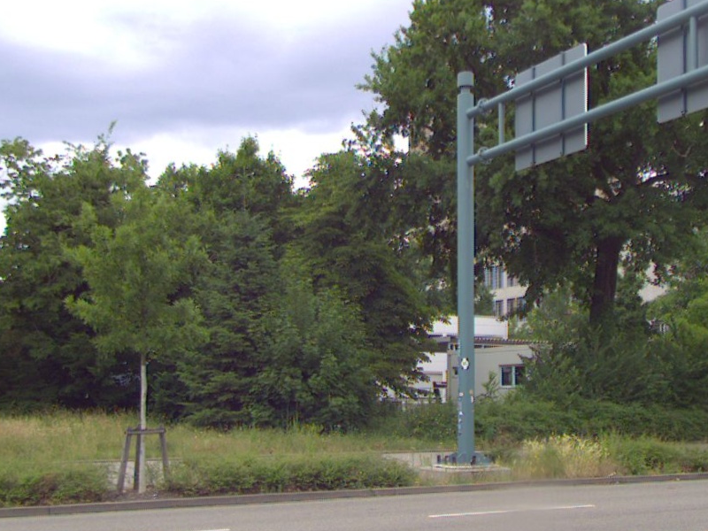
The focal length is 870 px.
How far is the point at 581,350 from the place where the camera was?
29.3 meters

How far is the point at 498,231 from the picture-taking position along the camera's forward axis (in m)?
30.6

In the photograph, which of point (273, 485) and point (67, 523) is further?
point (273, 485)

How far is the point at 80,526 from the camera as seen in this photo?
10537mm

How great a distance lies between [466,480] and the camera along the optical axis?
16096 millimetres

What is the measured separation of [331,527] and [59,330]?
74.0 feet

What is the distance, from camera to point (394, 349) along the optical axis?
33.2 metres

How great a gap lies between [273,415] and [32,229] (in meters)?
12.5

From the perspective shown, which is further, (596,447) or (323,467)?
(596,447)

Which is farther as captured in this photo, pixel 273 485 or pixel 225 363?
pixel 225 363

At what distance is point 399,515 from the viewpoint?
11.5 metres

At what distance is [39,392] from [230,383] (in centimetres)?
822

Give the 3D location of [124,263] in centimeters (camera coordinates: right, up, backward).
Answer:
(-366, 3, -1373)

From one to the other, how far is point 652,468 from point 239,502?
9496 mm

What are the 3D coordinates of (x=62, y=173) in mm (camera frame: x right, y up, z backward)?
(-9992, 2990, -29826)

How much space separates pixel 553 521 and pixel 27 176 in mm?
23622

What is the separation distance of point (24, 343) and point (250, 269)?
11253 millimetres

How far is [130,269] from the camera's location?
1369 cm

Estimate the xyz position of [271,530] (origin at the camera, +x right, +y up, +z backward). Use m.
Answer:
(-1.00, -3.05, -10.17)

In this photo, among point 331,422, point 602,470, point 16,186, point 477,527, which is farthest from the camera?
point 16,186

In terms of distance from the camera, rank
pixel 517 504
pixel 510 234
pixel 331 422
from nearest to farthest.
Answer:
1. pixel 517 504
2. pixel 331 422
3. pixel 510 234

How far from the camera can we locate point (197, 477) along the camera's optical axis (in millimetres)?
14161

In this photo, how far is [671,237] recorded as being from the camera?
27180mm
